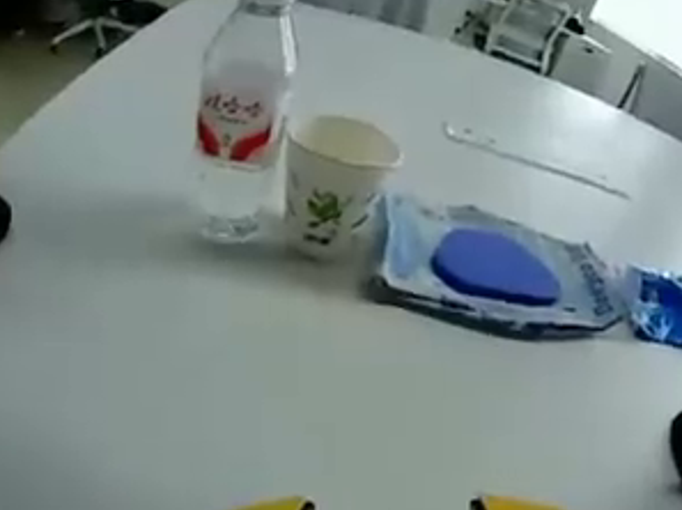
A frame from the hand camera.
1. In this photo, which edge of the blue tissue pack seen at column 671, row 306 faces toward the paper cup seen at column 338, row 184: left or right? Return JSON.
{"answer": "left"}
2. Sweeping a ruler's edge bottom-to-top across the picture, which object does it meet first, the blue disc seen at column 499, row 267 or the paper cup seen at column 338, row 184? Return JSON.
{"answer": "the blue disc"}
3. Does moving the blue tissue pack seen at column 671, row 306 a short way to the right in the image take it farther from the thin pale strip seen at column 524, row 159? Return JSON.
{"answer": "yes"}
4. If the picture were mirrored vertically, on which side of the paper cup seen at column 338, row 184 would the thin pale strip seen at column 524, row 159 show up, right or left? Return JSON.
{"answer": "right"}
5. With y measured upward from the image's bottom edge, which of the thin pale strip seen at column 524, row 159 or the blue disc seen at column 499, row 267 comes first when sorting by y descending? Return JSON.
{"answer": "the thin pale strip"}
